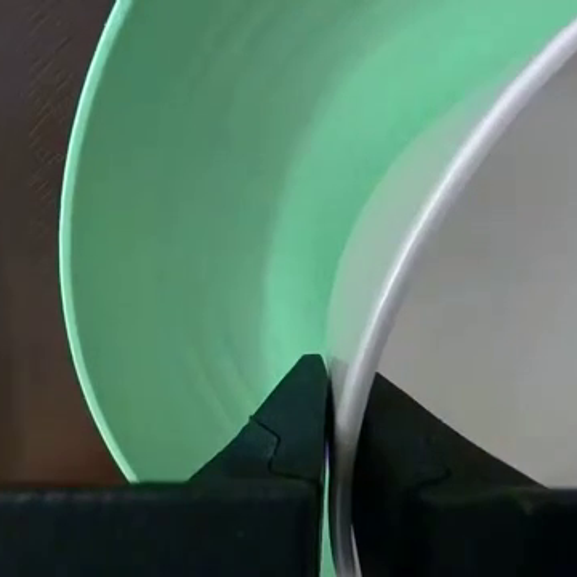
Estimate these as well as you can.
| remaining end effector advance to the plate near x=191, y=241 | 3.7 cm |
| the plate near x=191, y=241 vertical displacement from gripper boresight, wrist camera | 2.1 cm up |
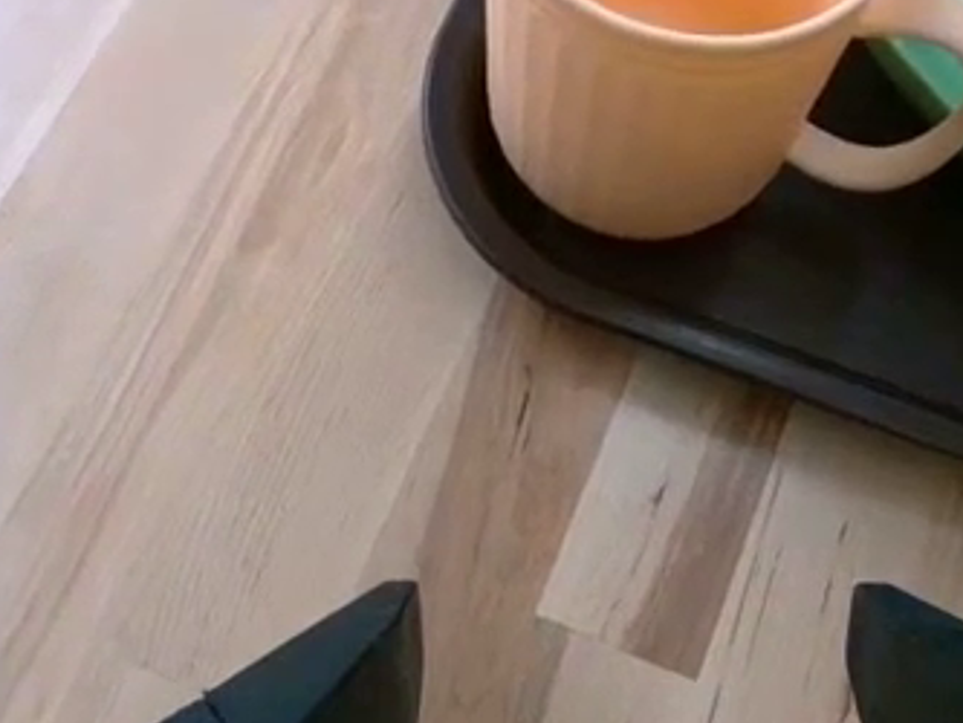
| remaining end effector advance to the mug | 10.4 cm |
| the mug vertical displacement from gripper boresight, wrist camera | 6.6 cm up |
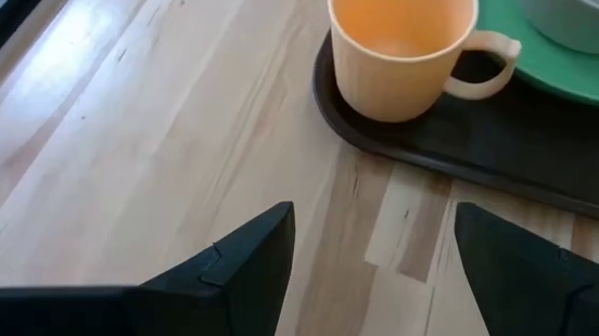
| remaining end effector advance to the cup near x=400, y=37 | 19.0 cm |
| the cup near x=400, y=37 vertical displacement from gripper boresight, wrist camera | 5.2 cm up |
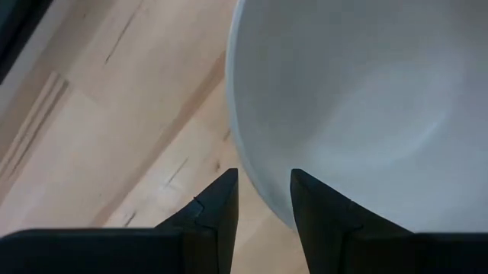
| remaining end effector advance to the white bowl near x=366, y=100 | 6.0 cm |
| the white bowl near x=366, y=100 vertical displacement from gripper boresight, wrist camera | 2.5 cm up |
